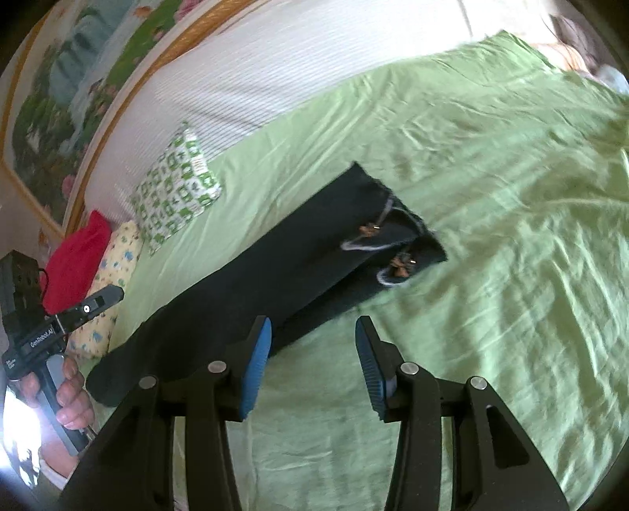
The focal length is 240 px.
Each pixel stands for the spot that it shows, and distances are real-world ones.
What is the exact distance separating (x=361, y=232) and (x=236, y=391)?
12.8 cm

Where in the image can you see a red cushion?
(76,259)

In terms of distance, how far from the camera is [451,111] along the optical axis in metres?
0.23

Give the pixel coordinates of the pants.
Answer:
[271, 272]

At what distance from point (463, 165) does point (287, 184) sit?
0.28 m

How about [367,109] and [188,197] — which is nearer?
[367,109]

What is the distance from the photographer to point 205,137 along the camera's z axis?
530 millimetres

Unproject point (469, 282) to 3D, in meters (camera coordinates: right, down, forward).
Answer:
(0.096, 0.014, 0.124)

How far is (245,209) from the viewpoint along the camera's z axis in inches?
17.50

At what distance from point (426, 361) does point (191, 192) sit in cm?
59.4

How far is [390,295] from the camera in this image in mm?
156

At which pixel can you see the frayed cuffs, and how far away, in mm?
[397, 236], 151 mm

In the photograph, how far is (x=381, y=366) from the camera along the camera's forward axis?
2.95 inches

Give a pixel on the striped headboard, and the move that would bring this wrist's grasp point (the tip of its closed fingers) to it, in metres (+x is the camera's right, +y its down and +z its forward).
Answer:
(274, 78), offset (-0.086, -0.458, 0.316)

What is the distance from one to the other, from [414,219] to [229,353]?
13.5 cm

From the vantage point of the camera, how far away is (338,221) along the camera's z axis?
0.635 feet

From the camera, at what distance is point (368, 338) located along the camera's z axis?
0.09m

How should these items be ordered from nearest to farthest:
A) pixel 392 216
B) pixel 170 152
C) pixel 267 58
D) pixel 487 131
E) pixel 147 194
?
pixel 392 216 → pixel 487 131 → pixel 267 58 → pixel 170 152 → pixel 147 194

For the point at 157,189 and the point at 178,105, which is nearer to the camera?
the point at 178,105

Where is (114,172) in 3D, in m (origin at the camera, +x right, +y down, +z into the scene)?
(-0.634, -0.279, 0.552)

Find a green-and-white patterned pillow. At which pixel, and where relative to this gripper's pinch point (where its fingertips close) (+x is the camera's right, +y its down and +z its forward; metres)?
(176, 189), offset (-0.344, -0.214, 0.400)

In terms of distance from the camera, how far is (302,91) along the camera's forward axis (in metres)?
0.47
